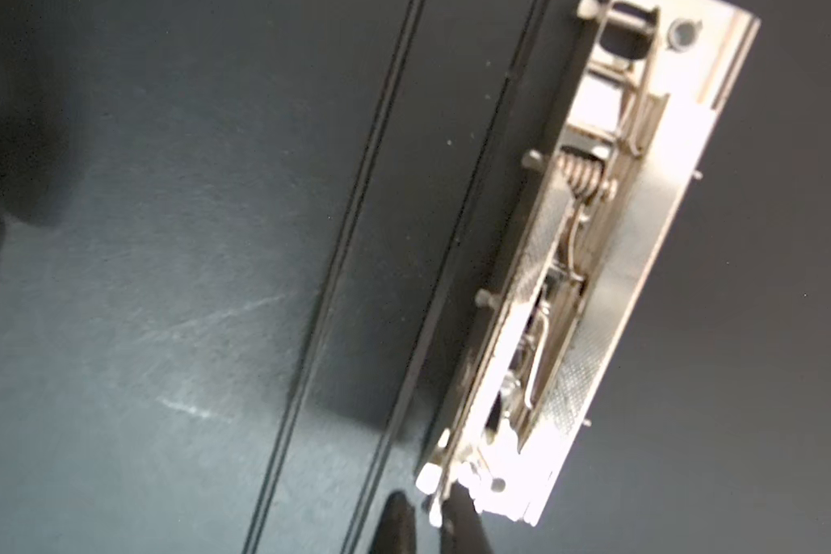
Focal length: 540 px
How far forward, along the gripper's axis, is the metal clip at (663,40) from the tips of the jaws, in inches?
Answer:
1.2
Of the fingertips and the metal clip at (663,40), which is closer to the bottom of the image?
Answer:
the fingertips
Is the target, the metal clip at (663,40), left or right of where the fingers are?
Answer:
right
